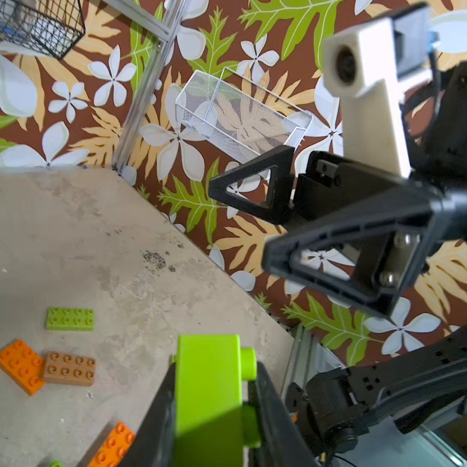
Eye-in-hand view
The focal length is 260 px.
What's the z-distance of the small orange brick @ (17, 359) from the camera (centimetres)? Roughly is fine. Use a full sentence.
In this image, the depth of the small orange brick @ (17, 359) is roughly 32 centimetres.
